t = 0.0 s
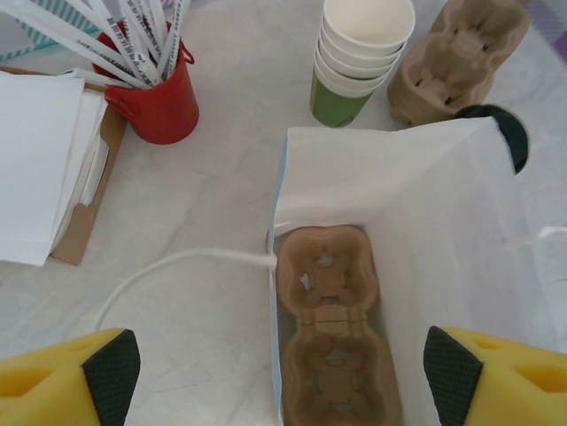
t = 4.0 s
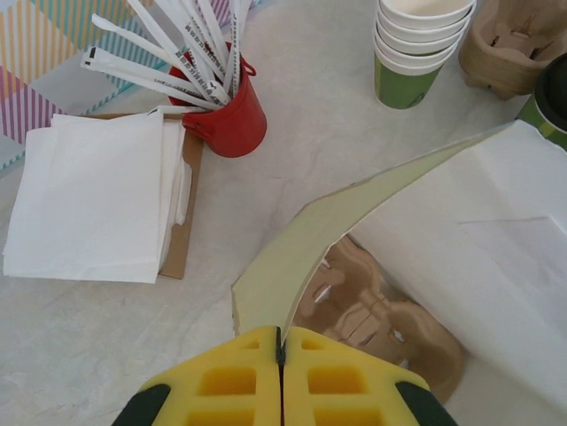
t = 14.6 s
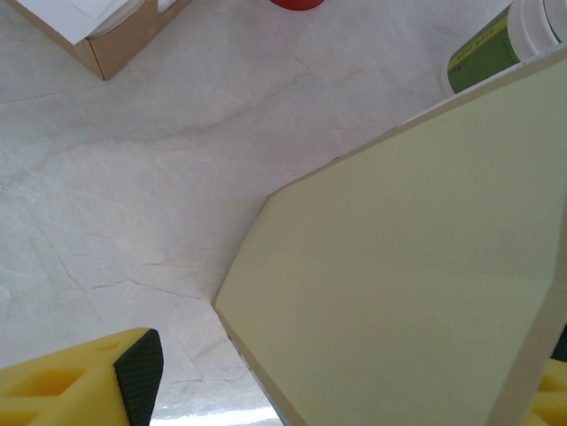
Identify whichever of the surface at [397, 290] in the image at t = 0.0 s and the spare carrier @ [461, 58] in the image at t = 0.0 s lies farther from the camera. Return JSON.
{"answer": "spare carrier @ [461, 58] in the image at t = 0.0 s"}
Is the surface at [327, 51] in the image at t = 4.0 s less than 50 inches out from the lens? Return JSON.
{"answer": true}
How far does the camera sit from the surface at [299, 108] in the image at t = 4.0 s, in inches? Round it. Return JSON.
{"answer_in": 19}
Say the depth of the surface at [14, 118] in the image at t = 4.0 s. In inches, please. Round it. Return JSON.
{"answer_in": 20}
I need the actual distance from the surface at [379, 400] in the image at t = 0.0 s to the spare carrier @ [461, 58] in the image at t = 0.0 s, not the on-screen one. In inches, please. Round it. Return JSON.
{"answer_in": 16}
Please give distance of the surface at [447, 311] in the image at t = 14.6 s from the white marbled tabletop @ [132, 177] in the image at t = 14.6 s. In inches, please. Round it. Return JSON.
{"answer_in": 11}
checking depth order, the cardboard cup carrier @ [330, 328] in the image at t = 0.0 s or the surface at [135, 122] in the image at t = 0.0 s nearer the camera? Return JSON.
{"answer": "cardboard cup carrier @ [330, 328] in the image at t = 0.0 s"}
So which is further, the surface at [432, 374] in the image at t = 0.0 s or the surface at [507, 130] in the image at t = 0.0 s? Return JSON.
{"answer": "surface at [507, 130] in the image at t = 0.0 s"}
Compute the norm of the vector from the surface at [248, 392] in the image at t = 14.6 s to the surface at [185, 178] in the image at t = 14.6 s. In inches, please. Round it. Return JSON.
{"answer_in": 8}
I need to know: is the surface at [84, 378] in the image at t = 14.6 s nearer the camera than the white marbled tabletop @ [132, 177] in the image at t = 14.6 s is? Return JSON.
{"answer": true}
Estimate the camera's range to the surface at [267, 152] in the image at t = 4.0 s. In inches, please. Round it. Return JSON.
{"answer_in": 19}
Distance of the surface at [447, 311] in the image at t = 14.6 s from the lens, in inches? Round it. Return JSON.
{"answer_in": 3}
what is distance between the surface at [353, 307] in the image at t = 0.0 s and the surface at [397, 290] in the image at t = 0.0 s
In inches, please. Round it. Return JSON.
{"answer_in": 2}
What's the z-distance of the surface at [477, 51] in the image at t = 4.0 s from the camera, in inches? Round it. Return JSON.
{"answer_in": 15}
